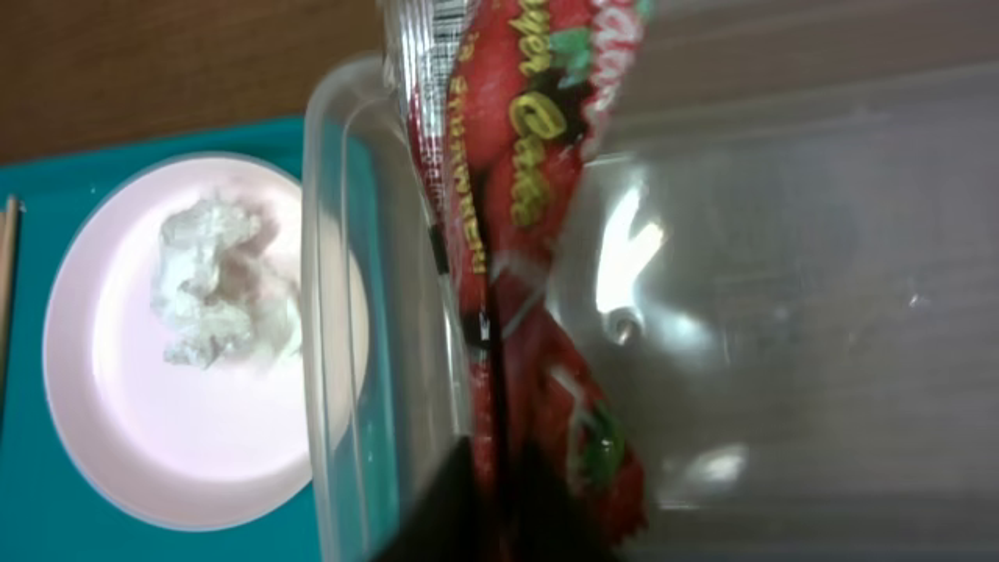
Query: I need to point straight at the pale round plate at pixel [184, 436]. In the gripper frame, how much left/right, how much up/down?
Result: 16.6 centimetres left, 11.6 centimetres down
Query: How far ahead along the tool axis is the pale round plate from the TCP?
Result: about 13.5 centimetres
